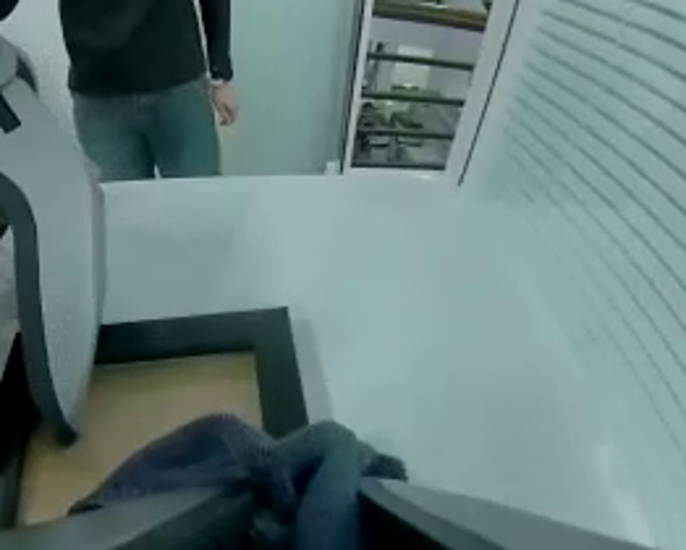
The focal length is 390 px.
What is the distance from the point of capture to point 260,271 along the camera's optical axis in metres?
0.19

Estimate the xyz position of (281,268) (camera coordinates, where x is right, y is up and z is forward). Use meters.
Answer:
(-0.031, 0.003, 0.195)

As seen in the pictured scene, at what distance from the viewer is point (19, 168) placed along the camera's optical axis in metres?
0.09

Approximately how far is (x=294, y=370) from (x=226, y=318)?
0.120 feet

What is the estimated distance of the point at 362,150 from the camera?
2088 mm

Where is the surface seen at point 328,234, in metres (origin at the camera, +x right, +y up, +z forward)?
(-0.008, 0.023, 0.220)

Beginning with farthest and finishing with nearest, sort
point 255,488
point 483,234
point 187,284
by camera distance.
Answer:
point 483,234 → point 187,284 → point 255,488

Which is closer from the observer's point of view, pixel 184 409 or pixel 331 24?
pixel 184 409

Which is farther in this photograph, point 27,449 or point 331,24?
point 331,24

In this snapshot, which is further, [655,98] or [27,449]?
[655,98]

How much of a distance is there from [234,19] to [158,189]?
3.940ft

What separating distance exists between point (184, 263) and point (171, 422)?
0.09m

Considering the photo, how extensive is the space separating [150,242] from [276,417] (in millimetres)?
125

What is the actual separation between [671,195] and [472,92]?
1.114 ft

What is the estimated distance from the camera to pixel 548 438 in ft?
0.47

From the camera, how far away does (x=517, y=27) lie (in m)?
0.44

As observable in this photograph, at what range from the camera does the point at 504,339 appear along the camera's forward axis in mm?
179

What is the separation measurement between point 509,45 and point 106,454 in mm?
585

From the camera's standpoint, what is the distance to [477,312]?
0.620 feet

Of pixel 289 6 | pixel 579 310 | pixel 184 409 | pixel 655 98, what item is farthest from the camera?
pixel 289 6

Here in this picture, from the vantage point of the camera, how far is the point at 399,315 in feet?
0.60

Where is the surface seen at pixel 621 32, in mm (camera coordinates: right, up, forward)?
(278, 240, 313)

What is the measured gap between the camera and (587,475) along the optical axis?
13.3 cm
